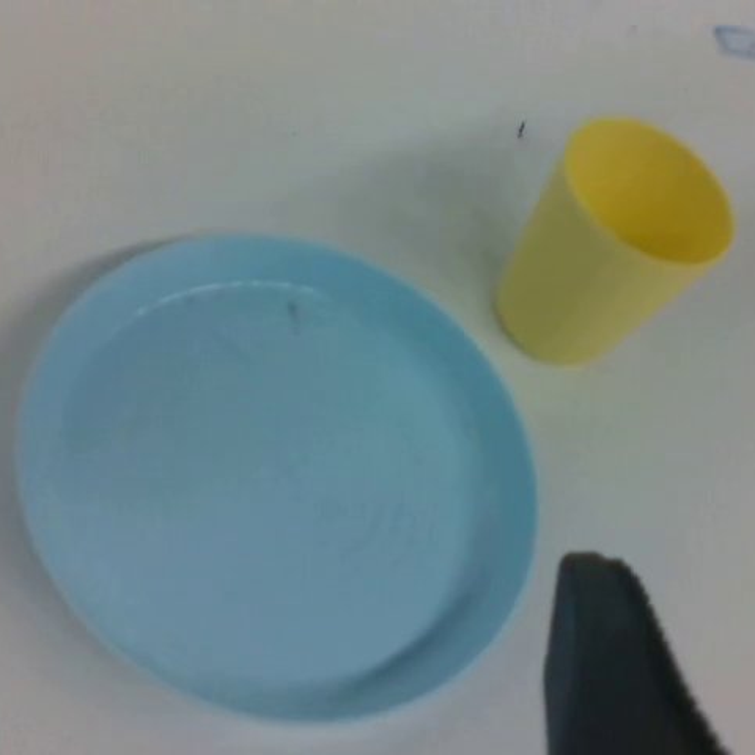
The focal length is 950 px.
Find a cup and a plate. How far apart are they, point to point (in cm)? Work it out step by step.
Cup: pixel (631, 220), depth ≈ 43.9 cm
Plate: pixel (279, 480), depth ≈ 35.1 cm
Gap in the image plane ≈ 18.7 cm
Depth gap = 43.9 - 35.1 = 8.8 cm
Straight-line distance = sqrt(gap in the image plane^2 + depth gap^2) = sqrt(18.7^2 + 8.8^2) = 20.7 cm
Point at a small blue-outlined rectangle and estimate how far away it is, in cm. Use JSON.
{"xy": [736, 40], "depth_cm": 68.6}
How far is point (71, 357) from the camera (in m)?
0.35
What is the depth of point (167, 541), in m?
0.33
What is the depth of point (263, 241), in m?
0.39
